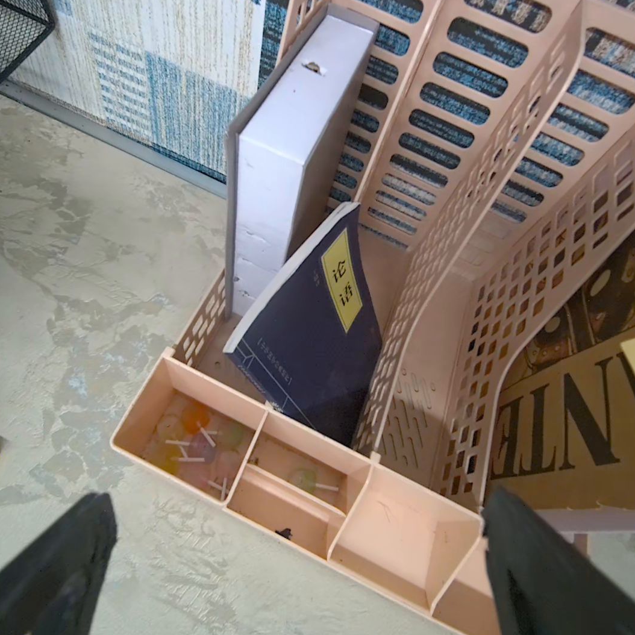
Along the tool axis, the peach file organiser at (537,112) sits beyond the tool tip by 21.4 cm.
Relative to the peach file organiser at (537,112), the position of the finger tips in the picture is lower.
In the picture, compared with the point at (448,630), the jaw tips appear higher.
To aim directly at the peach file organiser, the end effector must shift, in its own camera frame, up.
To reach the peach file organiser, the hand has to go right.
